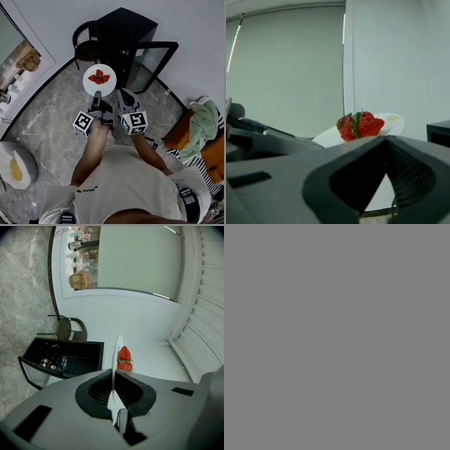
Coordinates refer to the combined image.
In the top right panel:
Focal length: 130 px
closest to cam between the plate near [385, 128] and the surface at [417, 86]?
The plate near [385, 128]
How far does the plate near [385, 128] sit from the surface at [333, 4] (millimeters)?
Roughly 1896 millimeters
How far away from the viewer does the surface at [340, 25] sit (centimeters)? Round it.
Roughly 143 centimeters
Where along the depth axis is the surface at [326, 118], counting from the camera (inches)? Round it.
Roughly 58 inches
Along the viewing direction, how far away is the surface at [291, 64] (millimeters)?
Roughly 1563 millimeters
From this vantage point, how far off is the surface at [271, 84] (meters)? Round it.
Roughly 1.63 meters
